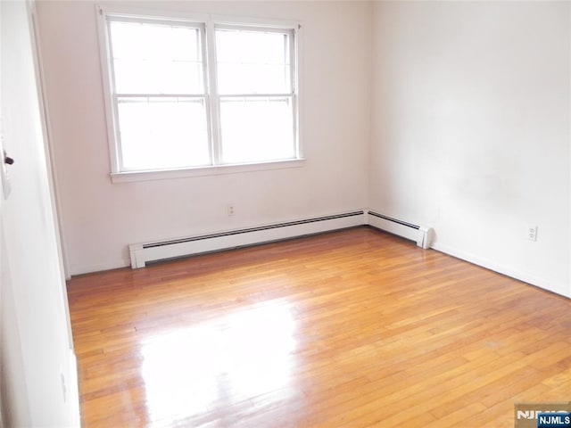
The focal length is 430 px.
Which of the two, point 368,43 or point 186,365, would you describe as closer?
point 186,365

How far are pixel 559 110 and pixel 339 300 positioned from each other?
6.82ft

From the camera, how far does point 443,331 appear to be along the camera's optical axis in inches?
107

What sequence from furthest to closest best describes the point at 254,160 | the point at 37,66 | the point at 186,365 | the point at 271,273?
the point at 254,160
the point at 271,273
the point at 37,66
the point at 186,365

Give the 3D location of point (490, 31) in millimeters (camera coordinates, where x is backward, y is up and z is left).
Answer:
(-3455, 1470, -1650)

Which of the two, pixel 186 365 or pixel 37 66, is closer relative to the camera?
pixel 186 365

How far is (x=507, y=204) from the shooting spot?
3.51 m

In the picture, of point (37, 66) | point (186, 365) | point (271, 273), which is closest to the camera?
point (186, 365)

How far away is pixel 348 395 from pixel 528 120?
8.17 feet

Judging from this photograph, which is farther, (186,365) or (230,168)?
(230,168)

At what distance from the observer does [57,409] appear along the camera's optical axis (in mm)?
1256

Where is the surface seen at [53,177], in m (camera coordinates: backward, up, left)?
(-3.44, 0.29, 1.86)

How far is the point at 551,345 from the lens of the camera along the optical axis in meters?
2.53

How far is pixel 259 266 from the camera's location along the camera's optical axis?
12.8 ft

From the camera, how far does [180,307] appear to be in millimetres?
3117

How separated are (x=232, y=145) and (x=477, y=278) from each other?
2543mm

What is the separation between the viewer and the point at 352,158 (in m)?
4.94

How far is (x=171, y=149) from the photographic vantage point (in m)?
4.00

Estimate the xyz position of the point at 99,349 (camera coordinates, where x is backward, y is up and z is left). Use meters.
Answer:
(-2.57, -0.81, 1.12)

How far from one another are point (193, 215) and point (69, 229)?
1078mm

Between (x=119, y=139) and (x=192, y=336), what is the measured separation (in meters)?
1.97

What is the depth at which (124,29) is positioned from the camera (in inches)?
144

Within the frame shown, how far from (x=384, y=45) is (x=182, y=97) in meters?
2.23
